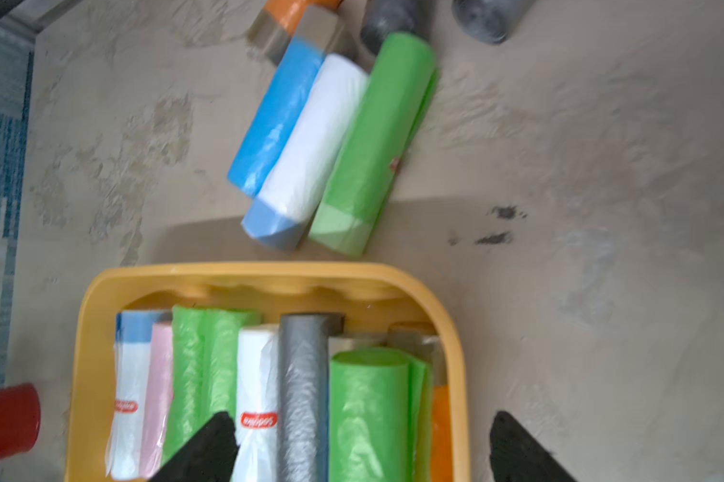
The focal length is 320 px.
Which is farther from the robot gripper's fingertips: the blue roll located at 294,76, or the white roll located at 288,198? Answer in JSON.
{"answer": "blue roll"}

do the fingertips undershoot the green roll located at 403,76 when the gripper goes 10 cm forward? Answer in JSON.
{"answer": true}

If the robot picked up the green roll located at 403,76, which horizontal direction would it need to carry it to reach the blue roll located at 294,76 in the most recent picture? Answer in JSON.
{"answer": "left"}

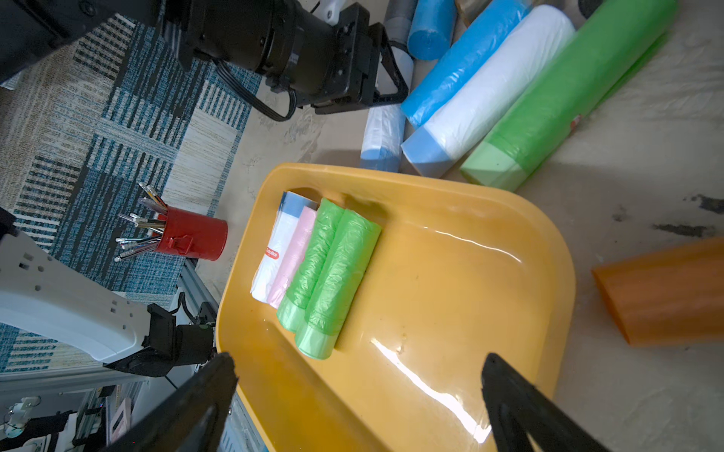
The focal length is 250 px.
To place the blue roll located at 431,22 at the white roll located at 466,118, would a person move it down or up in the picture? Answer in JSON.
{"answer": "down"}

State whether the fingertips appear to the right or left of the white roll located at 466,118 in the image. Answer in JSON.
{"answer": "left"}

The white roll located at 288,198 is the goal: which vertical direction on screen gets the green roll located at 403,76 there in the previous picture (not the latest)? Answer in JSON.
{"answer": "down"}

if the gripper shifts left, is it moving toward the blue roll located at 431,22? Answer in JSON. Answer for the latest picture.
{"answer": false}

